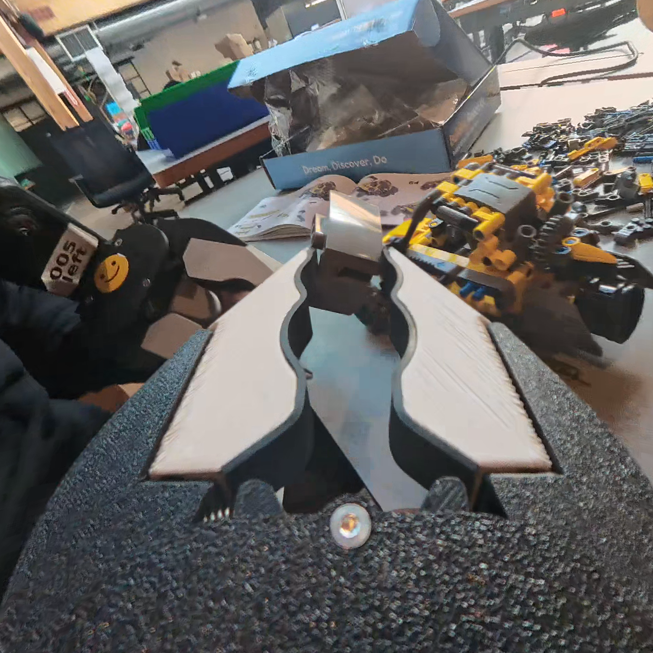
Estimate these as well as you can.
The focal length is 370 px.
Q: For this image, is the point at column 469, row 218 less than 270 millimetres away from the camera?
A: yep
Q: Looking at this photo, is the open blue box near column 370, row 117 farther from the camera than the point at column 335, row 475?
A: yep
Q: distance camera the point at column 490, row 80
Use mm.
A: 472 millimetres
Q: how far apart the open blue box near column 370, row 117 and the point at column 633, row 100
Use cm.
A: 31.9 centimetres
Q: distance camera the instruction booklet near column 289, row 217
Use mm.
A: 457 millimetres
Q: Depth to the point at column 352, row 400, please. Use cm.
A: 23.4 centimetres
